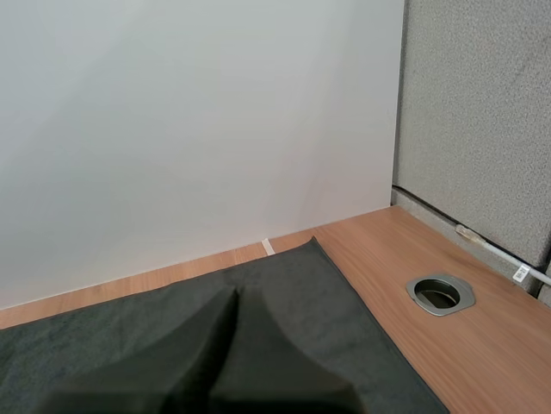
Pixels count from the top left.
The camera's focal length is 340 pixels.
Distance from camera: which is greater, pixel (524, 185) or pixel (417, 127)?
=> Looks like pixel (417, 127).
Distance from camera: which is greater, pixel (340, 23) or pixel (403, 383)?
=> Looks like pixel (340, 23).
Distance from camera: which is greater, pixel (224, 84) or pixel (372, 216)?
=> Looks like pixel (372, 216).
